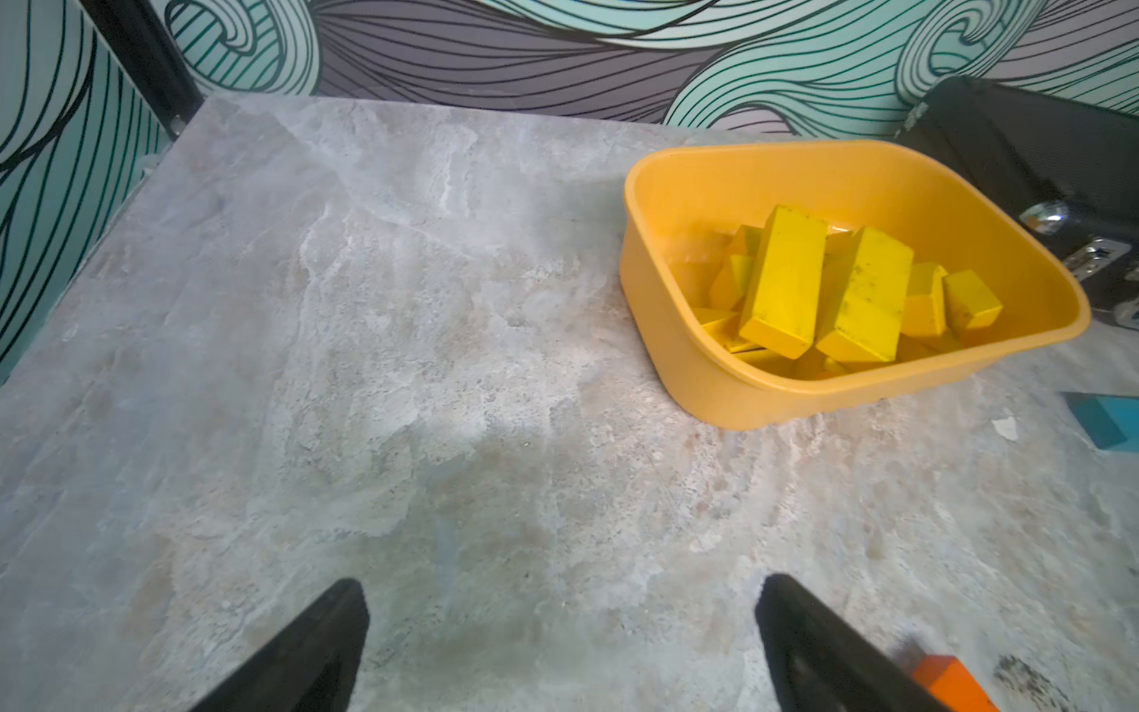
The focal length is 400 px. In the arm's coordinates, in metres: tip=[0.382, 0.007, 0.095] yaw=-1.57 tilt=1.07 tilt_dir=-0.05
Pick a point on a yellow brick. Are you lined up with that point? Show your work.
Yellow brick: at (780, 302)
Where the gripper would land, going straight down: (543, 614)
Gap right in the image ≈ 0.105 m
Gap up in the image ≈ 0.115 m
Image right, in the arm's axes = (cos(yaw), sin(yaw)) = (cos(-1.57), sin(-1.57)) = (0.001, -1.000)
Image up, in the arm's axes = (-sin(yaw), cos(yaw)) = (1.000, 0.001)
Move = gap right · image right + gap up · image up = 0.105 · (0.001, -1.000) + 0.115 · (1.000, 0.001) = (0.115, -0.105) m
New position = tip + move = (0.382, 0.007) + (0.115, -0.105) = (0.497, -0.098) m
Length of the move = √(0.115² + (-0.105)²) = 0.156 m
Lined up (within 0.02 m)? 0.156 ≥ 0.02, so no
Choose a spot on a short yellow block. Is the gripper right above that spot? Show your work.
Short yellow block: at (974, 307)
Where the gripper would land, going straight down: (543, 614)
Gap right in the image ≈ 0.229 m
Gap up in the image ≈ 0.134 m
Image right, in the arm's axes = (cos(yaw), sin(yaw)) = (cos(-1.57), sin(-1.57)) = (0.001, -1.000)
Image up, in the arm's axes = (-sin(yaw), cos(yaw)) = (1.000, 0.001)
Move = gap right · image right + gap up · image up = 0.229 · (0.001, -1.000) + 0.134 · (1.000, 0.001) = (0.134, -0.229) m
New position = tip + move = (0.382, 0.007) + (0.134, -0.229) = (0.516, -0.222) m
Length of the move = √(0.134² + (-0.229)²) = 0.265 m
Lined up (within 0.02 m)? 0.265 ≥ 0.02, so no
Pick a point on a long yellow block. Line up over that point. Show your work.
Long yellow block: at (923, 317)
Where the gripper would land, going straight down: (543, 614)
Gap right in the image ≈ 0.204 m
Gap up in the image ≈ 0.131 m
Image right, in the arm's axes = (cos(yaw), sin(yaw)) = (cos(-1.57), sin(-1.57)) = (0.001, -1.000)
Image up, in the arm's axes = (-sin(yaw), cos(yaw)) = (1.000, 0.001)
Move = gap right · image right + gap up · image up = 0.204 · (0.001, -1.000) + 0.131 · (1.000, 0.001) = (0.131, -0.204) m
New position = tip + move = (0.382, 0.007) + (0.131, -0.204) = (0.513, -0.197) m
Length of the move = √(0.131² + (-0.204)²) = 0.242 m
Lined up to begin with (within 0.02 m)? 0.242 ≥ 0.02, so no
